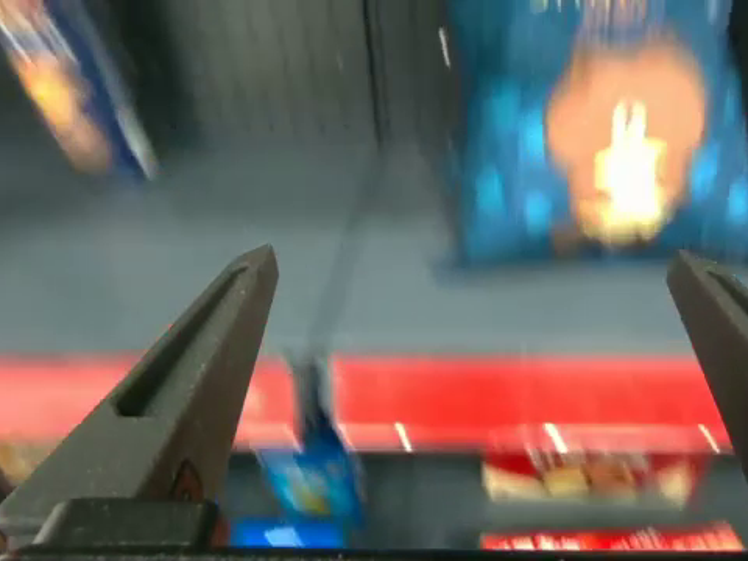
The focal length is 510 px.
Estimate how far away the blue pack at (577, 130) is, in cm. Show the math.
Real span ~ 15.9 cm
Edges: (467, 131), (746, 130)
Span in pixels = sqrt((746 - 467)**2 + (131 - 130)**2) = 279 px
Depth = focal length * real span / span in pixels = 510 * 15.9 / 279 = 29.1 cm
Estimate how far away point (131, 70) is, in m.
0.46
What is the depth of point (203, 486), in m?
0.08
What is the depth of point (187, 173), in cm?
45.9
